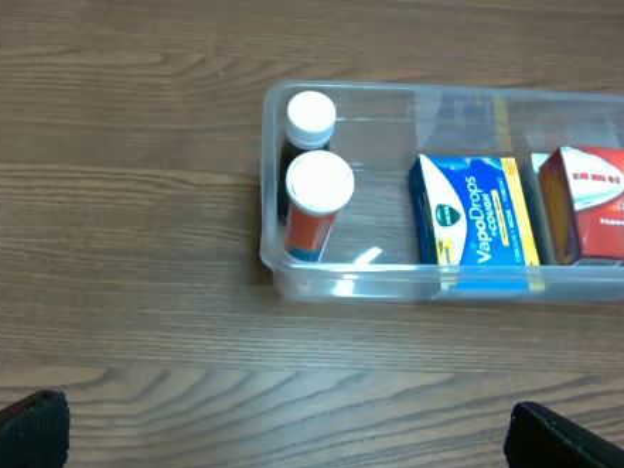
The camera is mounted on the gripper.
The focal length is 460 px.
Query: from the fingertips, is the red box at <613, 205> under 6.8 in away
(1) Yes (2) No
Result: 2
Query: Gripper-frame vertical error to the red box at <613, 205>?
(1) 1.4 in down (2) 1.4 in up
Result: 1
